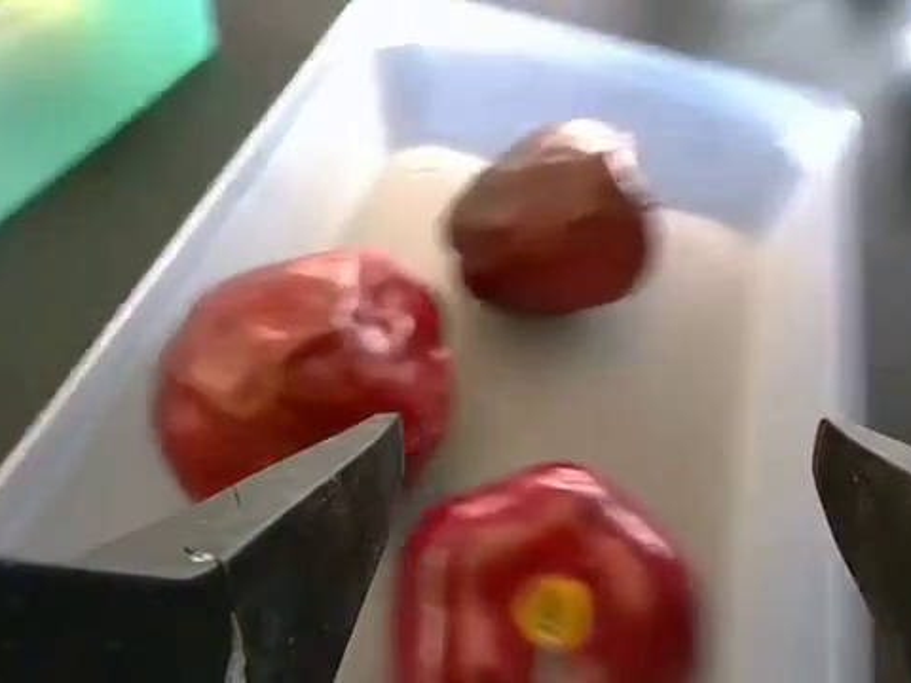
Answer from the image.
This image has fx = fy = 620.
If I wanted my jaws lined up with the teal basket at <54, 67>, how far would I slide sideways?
Left: 19.1 cm
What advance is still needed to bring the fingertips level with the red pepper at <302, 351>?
2.4 cm
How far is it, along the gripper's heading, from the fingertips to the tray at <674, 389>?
10.4 cm
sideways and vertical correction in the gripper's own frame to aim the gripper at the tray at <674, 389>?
Right: 3.5 cm, down: 3.3 cm
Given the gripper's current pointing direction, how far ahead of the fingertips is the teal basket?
14.8 cm
